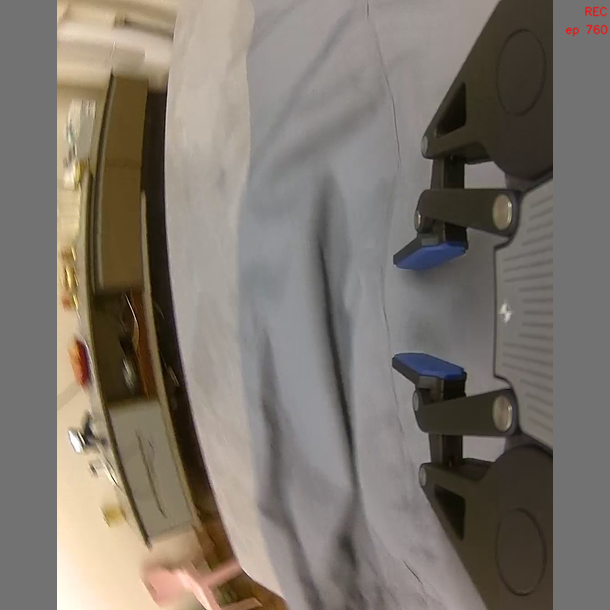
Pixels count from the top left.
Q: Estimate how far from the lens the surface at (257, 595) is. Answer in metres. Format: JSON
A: {"result_m": 1.45}
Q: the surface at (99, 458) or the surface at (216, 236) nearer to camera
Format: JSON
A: {"result": "surface at (216, 236)"}
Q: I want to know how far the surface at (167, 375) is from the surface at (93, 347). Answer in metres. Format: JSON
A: {"result_m": 0.44}
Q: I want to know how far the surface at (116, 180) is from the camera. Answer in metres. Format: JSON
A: {"result_m": 1.29}
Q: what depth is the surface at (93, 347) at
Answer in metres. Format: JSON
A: {"result_m": 1.19}
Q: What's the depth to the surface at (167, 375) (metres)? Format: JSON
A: {"result_m": 1.55}
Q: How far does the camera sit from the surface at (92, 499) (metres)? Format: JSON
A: {"result_m": 1.27}
